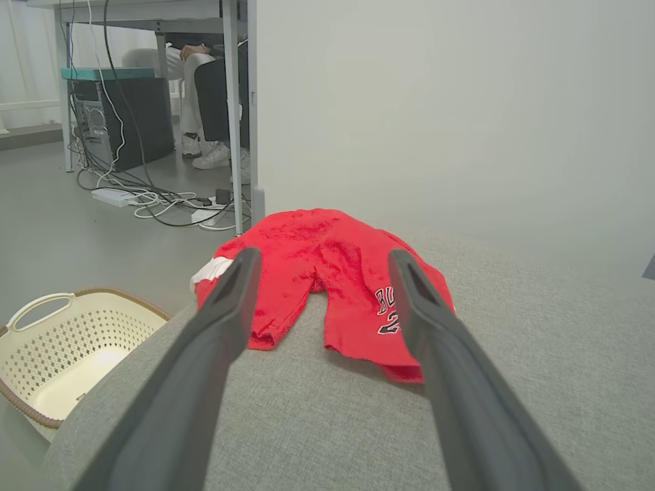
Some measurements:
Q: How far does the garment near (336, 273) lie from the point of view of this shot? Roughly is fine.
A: roughly 34 cm
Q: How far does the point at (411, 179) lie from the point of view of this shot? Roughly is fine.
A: roughly 64 cm
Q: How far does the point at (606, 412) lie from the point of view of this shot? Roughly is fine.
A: roughly 23 cm
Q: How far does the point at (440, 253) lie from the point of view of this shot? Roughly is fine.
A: roughly 43 cm
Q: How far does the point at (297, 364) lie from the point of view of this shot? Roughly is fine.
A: roughly 26 cm
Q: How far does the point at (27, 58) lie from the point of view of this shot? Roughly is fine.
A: roughly 162 cm
